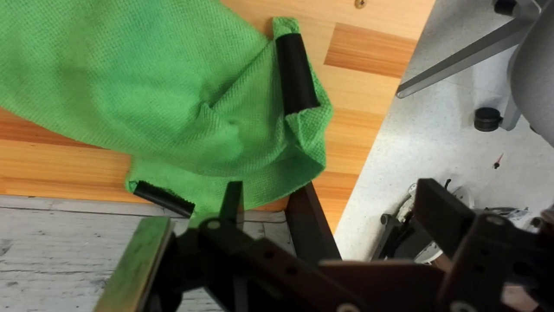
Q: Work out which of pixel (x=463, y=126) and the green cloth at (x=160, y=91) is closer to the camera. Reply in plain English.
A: It's the green cloth at (x=160, y=91).
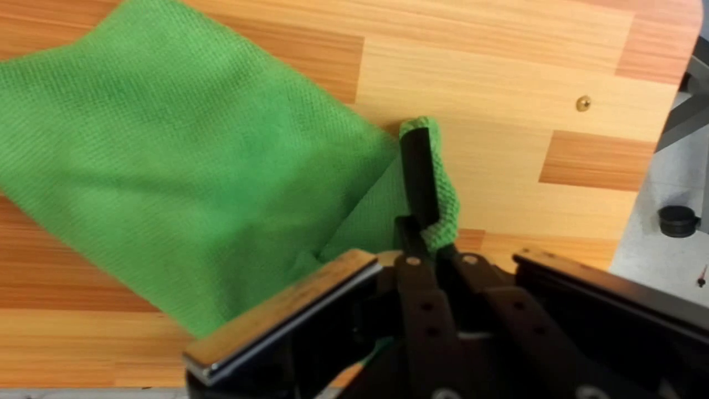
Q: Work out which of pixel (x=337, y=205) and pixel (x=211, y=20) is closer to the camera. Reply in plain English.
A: It's pixel (x=211, y=20).
